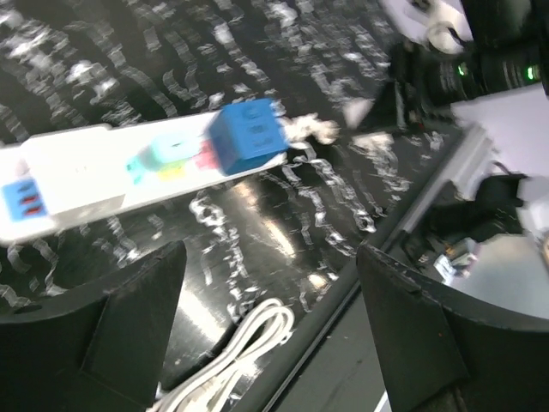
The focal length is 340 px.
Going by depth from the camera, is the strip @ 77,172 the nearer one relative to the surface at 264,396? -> yes
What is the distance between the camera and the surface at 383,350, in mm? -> Approximately 116 mm.
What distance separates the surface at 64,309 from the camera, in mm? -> About 73 mm from the camera.
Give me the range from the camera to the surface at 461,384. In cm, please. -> Close to 7.0 cm.
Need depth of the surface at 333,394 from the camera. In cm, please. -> Maybe 41.9 cm.
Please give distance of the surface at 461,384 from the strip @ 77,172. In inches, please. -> 10.8 in or so.
